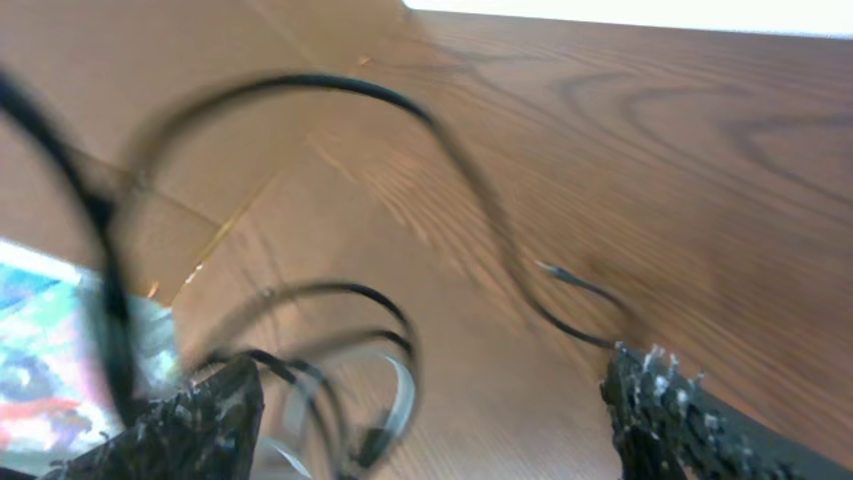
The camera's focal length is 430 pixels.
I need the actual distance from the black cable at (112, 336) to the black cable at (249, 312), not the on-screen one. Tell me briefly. Roughly 40.9cm.
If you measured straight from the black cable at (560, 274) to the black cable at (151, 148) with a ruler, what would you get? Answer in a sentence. It comes to 74.9cm.
